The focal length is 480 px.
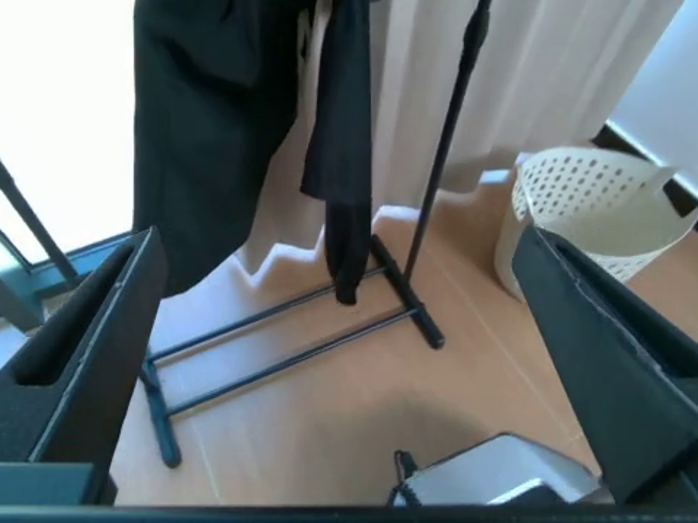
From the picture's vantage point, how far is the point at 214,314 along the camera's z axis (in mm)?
1370

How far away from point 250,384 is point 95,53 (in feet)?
2.830

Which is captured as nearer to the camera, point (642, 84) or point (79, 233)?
point (79, 233)

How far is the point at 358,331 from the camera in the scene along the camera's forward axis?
1.343 m

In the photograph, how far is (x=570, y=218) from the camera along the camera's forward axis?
1500mm

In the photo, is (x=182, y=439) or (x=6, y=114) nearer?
(x=6, y=114)

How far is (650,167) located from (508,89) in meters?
0.427

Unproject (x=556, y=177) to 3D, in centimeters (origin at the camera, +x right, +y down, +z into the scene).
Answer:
(59.7, -24.3, 141.2)

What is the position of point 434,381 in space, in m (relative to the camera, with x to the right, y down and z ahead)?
(0.226, 0.325, 1.289)

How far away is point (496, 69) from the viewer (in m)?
1.182

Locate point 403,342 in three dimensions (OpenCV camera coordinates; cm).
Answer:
(15.1, 23.0, 135.3)

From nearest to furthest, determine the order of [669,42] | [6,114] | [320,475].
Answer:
[6,114], [320,475], [669,42]

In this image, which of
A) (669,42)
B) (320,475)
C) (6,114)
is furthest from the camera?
(669,42)

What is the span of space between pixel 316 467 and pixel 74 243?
89.7 cm

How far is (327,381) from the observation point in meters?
1.267

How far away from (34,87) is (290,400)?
3.041 feet

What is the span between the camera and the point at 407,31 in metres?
0.992

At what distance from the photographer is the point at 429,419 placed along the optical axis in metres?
1.226

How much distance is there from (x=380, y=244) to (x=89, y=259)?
2.876ft

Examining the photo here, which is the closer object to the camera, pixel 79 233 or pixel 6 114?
pixel 6 114

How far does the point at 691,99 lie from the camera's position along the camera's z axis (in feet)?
4.843

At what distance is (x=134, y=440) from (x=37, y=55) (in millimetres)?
912

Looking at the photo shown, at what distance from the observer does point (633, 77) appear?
4.916 ft
